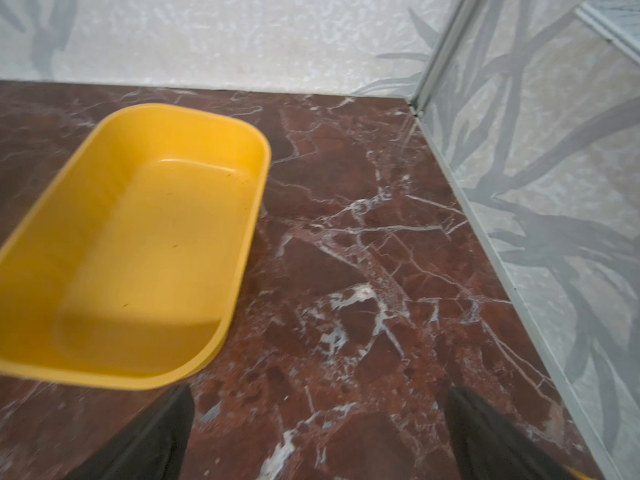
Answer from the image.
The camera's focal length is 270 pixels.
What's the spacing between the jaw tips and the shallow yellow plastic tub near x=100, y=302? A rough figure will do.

Roughly 9 inches

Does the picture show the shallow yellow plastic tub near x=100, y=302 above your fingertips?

Yes

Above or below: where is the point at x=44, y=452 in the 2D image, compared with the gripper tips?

Below

